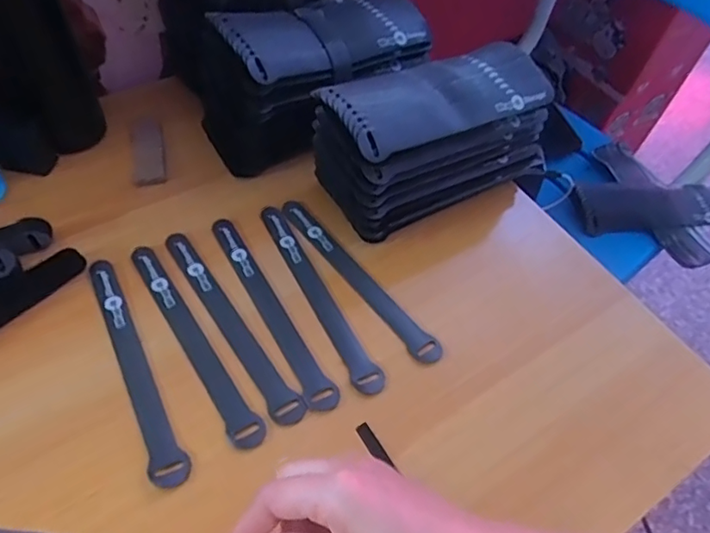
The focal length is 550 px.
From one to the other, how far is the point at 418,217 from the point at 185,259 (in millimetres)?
223

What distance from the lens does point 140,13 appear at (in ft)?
2.025

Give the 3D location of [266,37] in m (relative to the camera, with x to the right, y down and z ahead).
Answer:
(-0.082, -0.211, 0.508)

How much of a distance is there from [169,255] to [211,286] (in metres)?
0.052

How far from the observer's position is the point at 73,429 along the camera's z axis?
1.272 ft

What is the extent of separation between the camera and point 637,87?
1218 millimetres

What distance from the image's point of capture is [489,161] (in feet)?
1.764

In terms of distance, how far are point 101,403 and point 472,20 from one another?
825mm

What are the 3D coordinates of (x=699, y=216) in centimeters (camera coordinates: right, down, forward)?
(45.6, -6.6, 73.0)

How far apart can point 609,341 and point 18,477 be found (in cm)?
46.2

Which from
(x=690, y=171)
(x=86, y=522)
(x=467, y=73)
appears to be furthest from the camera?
(x=690, y=171)

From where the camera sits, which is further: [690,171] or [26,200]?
[690,171]

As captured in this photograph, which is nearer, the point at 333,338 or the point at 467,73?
the point at 333,338

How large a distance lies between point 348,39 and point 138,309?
32.2 cm

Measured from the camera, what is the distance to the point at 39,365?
0.419m

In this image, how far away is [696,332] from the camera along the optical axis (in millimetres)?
1225

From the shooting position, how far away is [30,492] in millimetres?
358

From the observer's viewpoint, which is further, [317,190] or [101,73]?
[101,73]

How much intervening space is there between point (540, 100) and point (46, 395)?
0.481m

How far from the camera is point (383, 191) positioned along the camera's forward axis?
1.499 ft

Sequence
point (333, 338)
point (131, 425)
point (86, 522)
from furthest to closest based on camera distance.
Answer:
point (333, 338), point (131, 425), point (86, 522)

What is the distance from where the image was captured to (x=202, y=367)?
1.390 feet

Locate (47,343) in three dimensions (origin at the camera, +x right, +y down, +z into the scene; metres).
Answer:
(-0.240, 0.060, 0.430)
